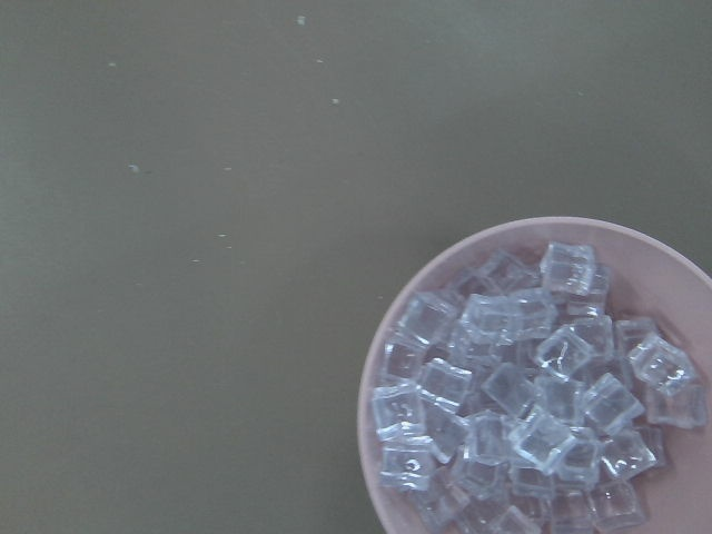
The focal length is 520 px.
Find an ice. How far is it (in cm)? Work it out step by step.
Pixel: (663, 366)
Endpoints: (645, 382), (679, 348)
Size in pixels = √((679 - 645)² + (382 - 348)²) = 48 px
Actual size ≈ 2.6 cm
Depth = focal length × actual size / size in pixels = 520 × 2.6 / 48 = 28.2 cm
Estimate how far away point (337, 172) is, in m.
0.37
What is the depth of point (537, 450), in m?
0.28
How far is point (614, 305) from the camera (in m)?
0.30
